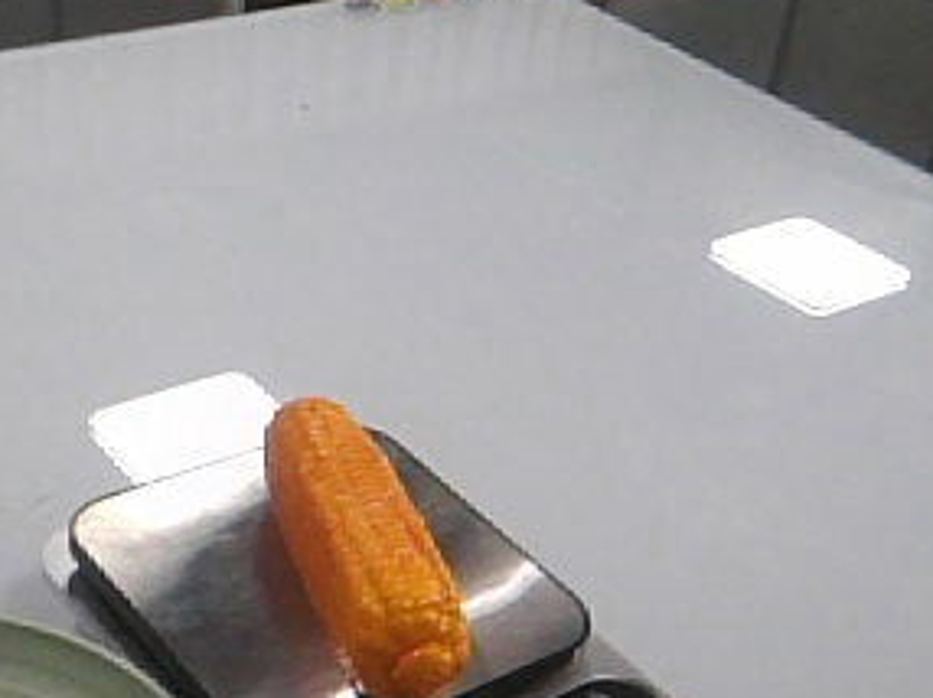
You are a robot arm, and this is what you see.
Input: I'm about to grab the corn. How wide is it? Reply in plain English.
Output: I'd put it at 4.0cm.
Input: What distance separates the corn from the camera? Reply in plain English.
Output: Approximately 48.2cm.
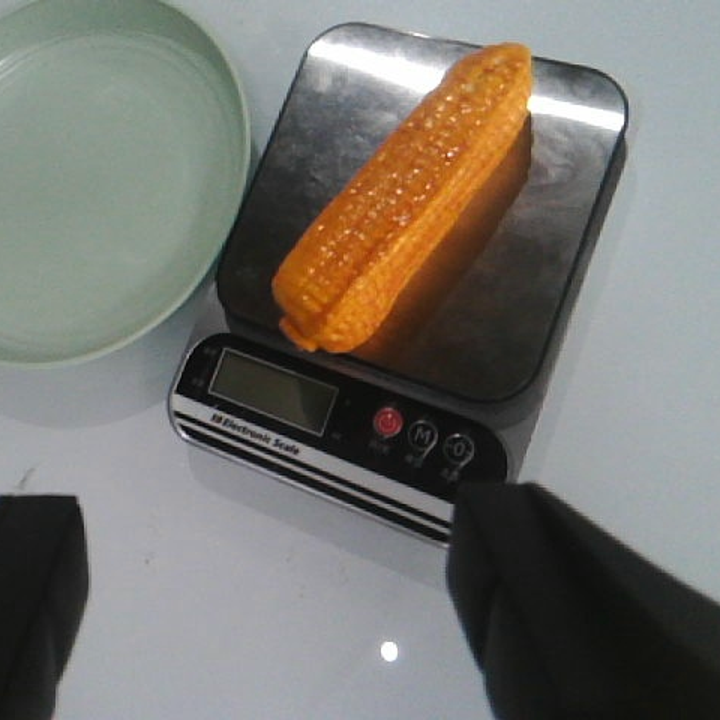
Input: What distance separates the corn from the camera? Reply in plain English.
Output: Approximately 26.4cm.
